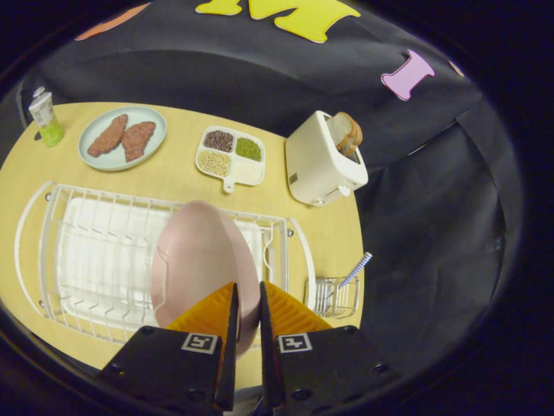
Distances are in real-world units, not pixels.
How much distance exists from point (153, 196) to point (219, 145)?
21.2 cm

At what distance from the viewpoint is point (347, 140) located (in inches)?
14.29

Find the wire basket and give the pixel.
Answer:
(333,297)

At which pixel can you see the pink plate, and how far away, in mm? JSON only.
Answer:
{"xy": [198, 260], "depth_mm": 198}

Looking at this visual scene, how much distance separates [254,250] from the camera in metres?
0.355

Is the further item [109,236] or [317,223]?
[317,223]

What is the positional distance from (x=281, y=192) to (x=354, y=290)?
38.8 centimetres

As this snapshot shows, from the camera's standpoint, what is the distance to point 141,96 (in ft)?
1.118

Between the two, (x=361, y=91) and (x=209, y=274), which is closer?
(x=209, y=274)

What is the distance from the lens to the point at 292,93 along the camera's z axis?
464mm

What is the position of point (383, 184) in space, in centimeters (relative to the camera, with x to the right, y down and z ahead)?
(57.5, -14.4, 86.9)

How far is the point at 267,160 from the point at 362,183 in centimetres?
25.3

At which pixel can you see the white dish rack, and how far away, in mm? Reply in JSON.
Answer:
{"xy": [101, 260], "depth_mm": 190}

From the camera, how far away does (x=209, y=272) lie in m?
0.184

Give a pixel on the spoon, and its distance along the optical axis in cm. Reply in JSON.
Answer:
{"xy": [356, 269], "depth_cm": 29.0}

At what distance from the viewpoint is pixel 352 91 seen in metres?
0.444

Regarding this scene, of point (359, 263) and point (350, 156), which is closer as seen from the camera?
point (359, 263)

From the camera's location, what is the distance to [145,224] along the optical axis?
0.260 m

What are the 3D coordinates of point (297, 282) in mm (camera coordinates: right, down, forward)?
(50, 188, 381)

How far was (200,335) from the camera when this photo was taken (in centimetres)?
6.0

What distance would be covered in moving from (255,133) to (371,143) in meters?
0.520

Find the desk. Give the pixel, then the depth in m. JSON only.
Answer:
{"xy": [175, 174], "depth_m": 0.335}
